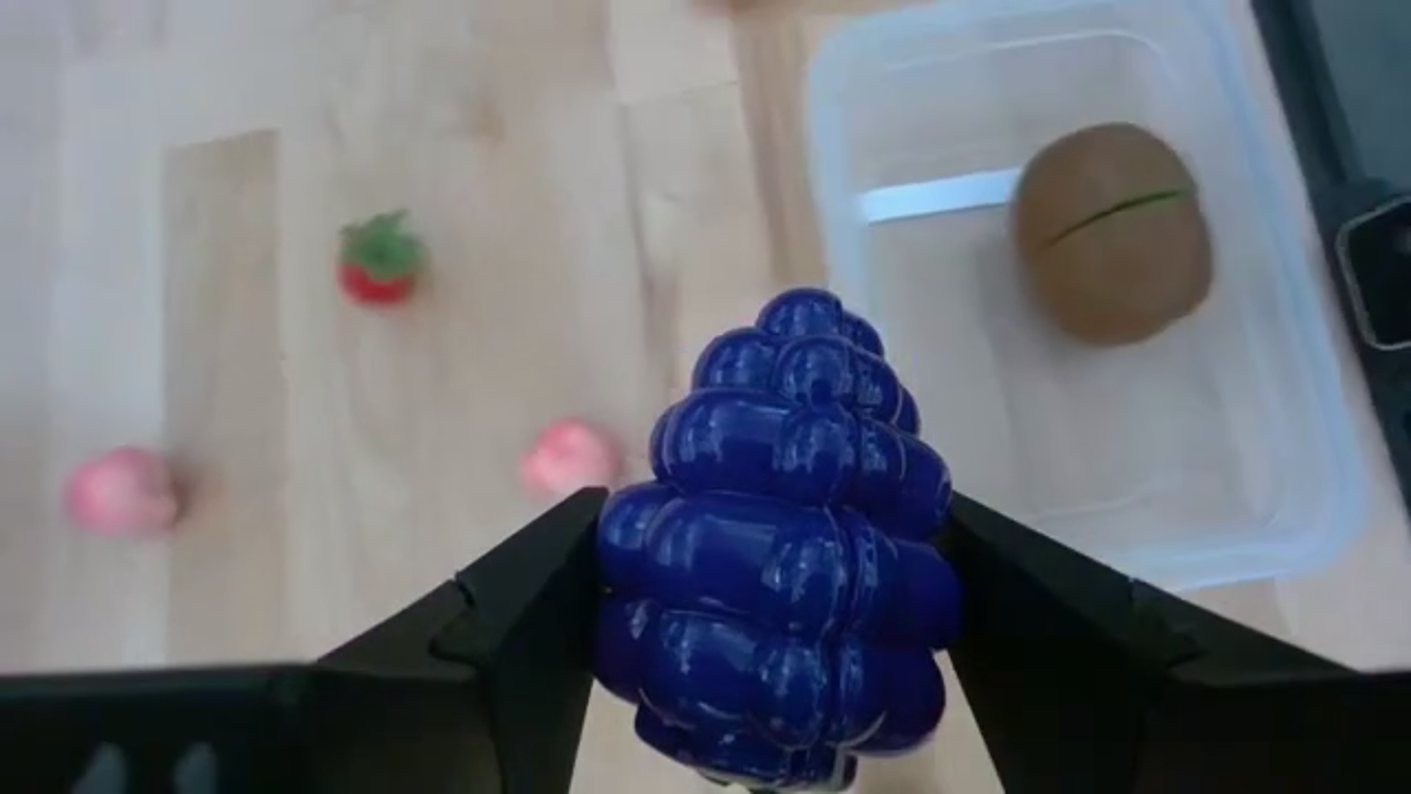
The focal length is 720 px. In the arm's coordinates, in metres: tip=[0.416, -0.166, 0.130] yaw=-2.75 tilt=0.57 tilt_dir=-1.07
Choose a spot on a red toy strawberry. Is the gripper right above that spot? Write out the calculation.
Red toy strawberry: at (384, 252)
Spot straight below the gripper: (777, 527)
Gap right in the image ≈ -0.138 m
Gap up in the image ≈ 0.104 m
Image right, in the arm's axes = (cos(yaw), sin(yaw)) = (cos(-2.75), sin(-2.75)) = (-0.924, -0.382)
Image up, in the arm's axes = (-sin(yaw), cos(yaw)) = (0.382, -0.924)
Move = gap right × image right + gap up × image up = -0.138 × (-0.924, -0.382) + 0.104 × (0.382, -0.924) = (0.167, -0.043) m
Target = tip + move = (0.416, -0.166) + (0.167, -0.043) = (0.583, -0.209) m
Length of the move = √(0.167² + (-0.043)²) = 0.172 m
Lined up (within 0.02 m)? 0.172 ≥ 0.02, so no
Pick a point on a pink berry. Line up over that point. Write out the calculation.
Pink berry: at (120, 492)
Spot straight below the gripper: (777, 527)
Gap right in the image ≈ -0.221 m
Gap up in the image ≈ 0.018 m
Image right, in the arm's axes = (cos(yaw), sin(yaw)) = (cos(-2.75), sin(-2.75)) = (-0.924, -0.382)
Image up, in the arm's axes = (-sin(yaw), cos(yaw)) = (0.382, -0.924)
Move = gap right × image right + gap up × image up = -0.221 × (-0.924, -0.382) + 0.018 × (0.382, -0.924) = (0.211, 0.068) m
Target = tip + move = (0.416, -0.166) + (0.211, 0.068) = (0.627, -0.098) m
Length of the move = √(0.211² + 0.068²) = 0.222 m
Lined up to begin with (within 0.02 m)? 0.222 ≥ 0.02, so no
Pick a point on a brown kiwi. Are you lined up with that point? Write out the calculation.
Brown kiwi: at (1110, 221)
Spot straight below the gripper: (777, 527)
Gap right in the image ≈ 0.100 m
Gap up in the image ≈ 0.090 m
Image right, in the arm's axes = (cos(yaw), sin(yaw)) = (cos(-2.75), sin(-2.75)) = (-0.924, -0.382)
Image up, in the arm's axes = (-sin(yaw), cos(yaw)) = (0.382, -0.924)
Move = gap right × image right + gap up × image up = 0.100 × (-0.924, -0.382) + 0.090 × (0.382, -0.924) = (-0.058, -0.121) m
Target = tip + move = (0.416, -0.166) + (-0.058, -0.121) = (0.358, -0.287) m
Length of the move = √((-0.058)² + (-0.121)²) = 0.134 m
Lined up (within 0.02 m)? 0.134 ≥ 0.02, so no
